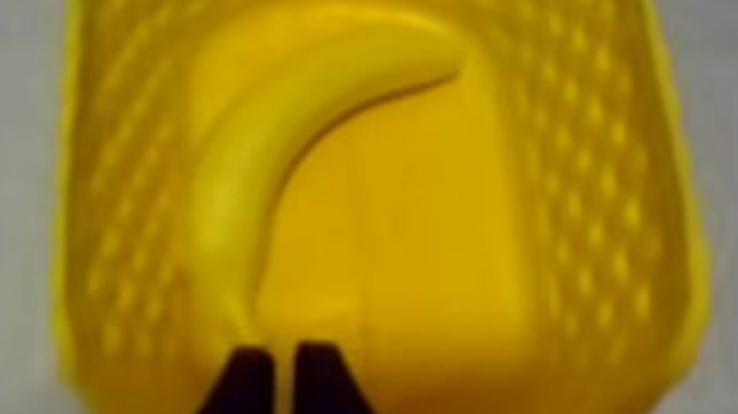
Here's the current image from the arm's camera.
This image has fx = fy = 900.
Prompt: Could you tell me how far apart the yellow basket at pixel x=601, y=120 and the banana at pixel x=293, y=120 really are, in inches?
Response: Between the yellow basket at pixel x=601, y=120 and the banana at pixel x=293, y=120, the distance is 4.5 inches.

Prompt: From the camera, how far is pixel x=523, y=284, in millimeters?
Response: Relative to the camera, pixel x=523, y=284 sits at a depth of 335 millimeters.

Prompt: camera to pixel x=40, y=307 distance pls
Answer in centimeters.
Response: Pixel x=40, y=307 appears at a camera distance of 31.7 centimeters.

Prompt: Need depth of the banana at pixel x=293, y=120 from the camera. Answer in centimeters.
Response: Looking through the camera, the banana at pixel x=293, y=120 is about 33.8 centimeters away.

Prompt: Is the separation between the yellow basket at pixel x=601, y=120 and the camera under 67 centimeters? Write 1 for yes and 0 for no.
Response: 1

